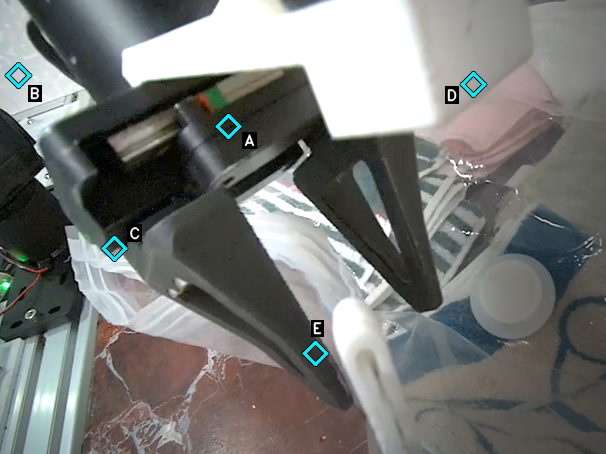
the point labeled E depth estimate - 15 centimeters
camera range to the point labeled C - 14 centimeters
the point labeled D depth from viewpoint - 7 centimeters
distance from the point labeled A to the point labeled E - 7 centimeters
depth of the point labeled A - 13 centimeters
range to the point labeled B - 72 centimeters
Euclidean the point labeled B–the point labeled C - 69 centimeters
